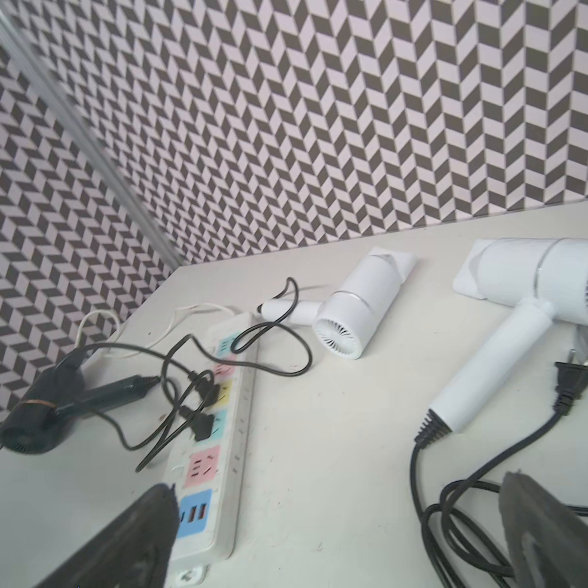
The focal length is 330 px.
### Is the pixel column number of the power strip at pixel (204, 466) lower than that of the image's centre column?
yes

### To slide the black plug at pixel (573, 380) until it touches the power strip at pixel (204, 466), which way, left or right, must the black plug at pixel (573, 380) be pushed as seen in the image?
left

### To move the black plug at pixel (573, 380) farther from the frame's centre, would a left or right pan of the camera help?
left

